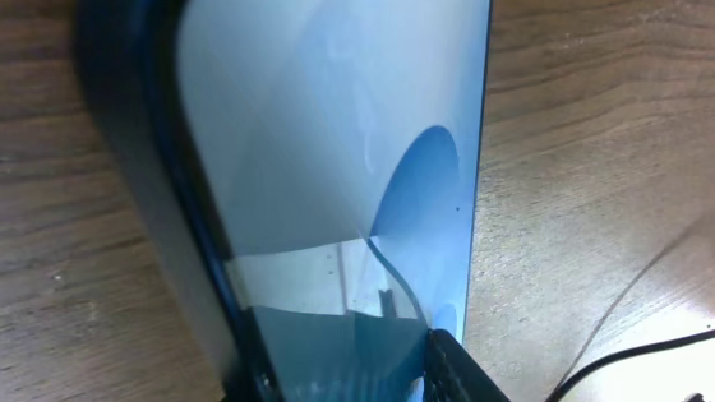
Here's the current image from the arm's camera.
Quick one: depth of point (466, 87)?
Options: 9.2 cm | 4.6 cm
9.2 cm
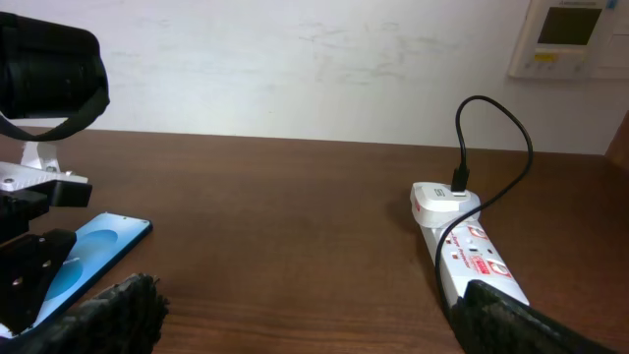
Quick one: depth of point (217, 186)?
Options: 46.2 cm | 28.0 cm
46.2 cm
